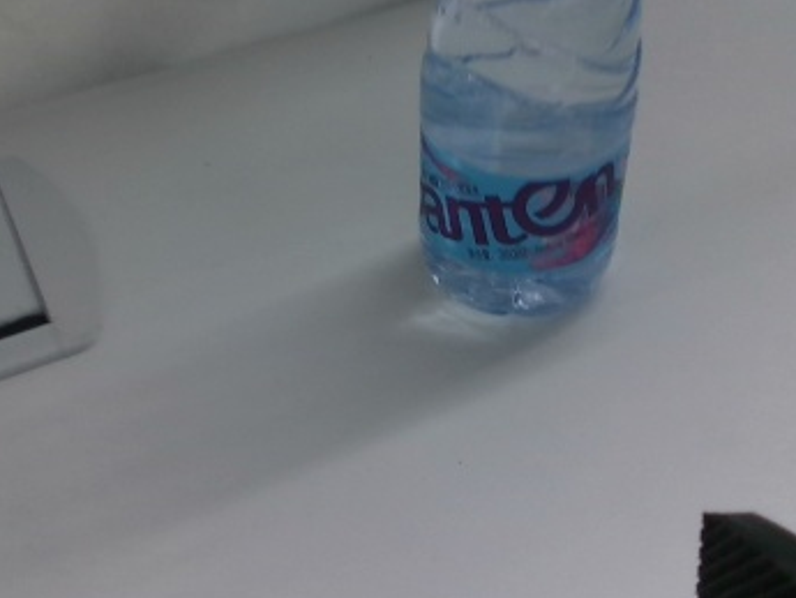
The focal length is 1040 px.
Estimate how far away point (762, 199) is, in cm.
35.5
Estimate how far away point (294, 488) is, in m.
0.288
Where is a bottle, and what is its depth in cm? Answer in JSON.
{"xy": [534, 54], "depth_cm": 27.9}
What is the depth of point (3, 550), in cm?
28.2
